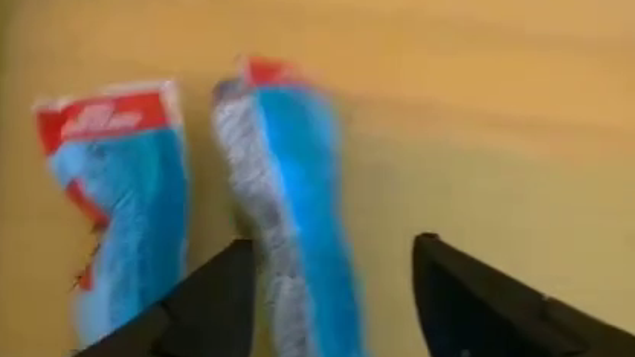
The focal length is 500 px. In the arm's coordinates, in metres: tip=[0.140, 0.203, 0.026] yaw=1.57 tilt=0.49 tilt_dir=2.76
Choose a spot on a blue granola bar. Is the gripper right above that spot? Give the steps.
Blue granola bar: at (296, 221)
Going straight down, the gripper lands at: (327, 250)
Error right in the image: about -0.007 m
Error up in the image: about 0.006 m
Image right, in the arm's axes = (cos(yaw), sin(yaw)) = (cos(1.57), sin(1.57)) = (0.001, 1.000)
Image up, in the arm's axes = (-sin(yaw), cos(yaw)) = (-1.000, 0.001)
Move = error right * image right + error up * image up = -0.007 * (0.001, 1.000) + 0.006 * (-1.000, 0.001) = (-0.006, -0.007) m
Target = tip + move = (0.140, 0.203) + (-0.006, -0.007) = (0.134, 0.196) m
Distance to move = sqrt((-0.006)^2 + (-0.007)^2) = 0.009 m
Lined up (within 0.02 m)? 0.009 < 0.02, so yes
